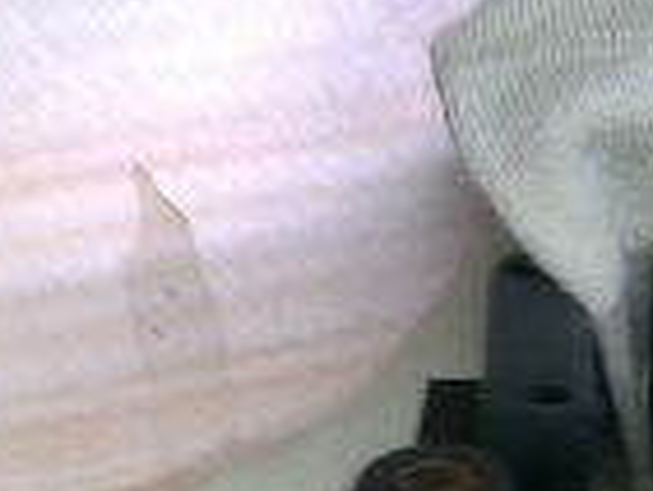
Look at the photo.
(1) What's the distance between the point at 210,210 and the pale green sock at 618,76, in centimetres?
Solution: My estimate is 5.6 centimeters.
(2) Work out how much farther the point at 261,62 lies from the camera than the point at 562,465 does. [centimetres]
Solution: Around 5.7 centimeters, I think.
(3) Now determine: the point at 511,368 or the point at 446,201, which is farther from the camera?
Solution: Probably the point at 446,201.
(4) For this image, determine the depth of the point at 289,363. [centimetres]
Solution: About 12.9 centimeters from the camera.
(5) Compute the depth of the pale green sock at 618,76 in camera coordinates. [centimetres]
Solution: It's 10.0 centimeters away.
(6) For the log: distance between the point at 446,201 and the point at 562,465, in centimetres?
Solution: I'd say 5.7 centimeters.
